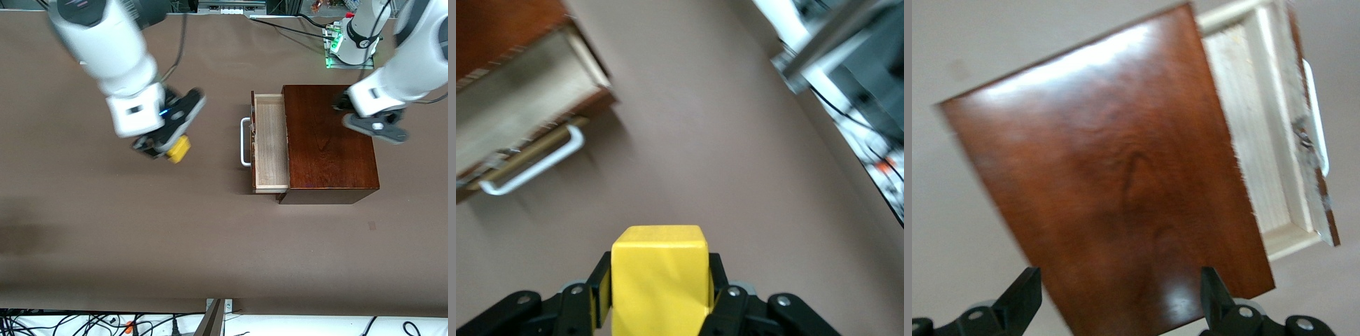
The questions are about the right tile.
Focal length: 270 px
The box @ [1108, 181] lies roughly 13.0 centimeters from the fingertips.
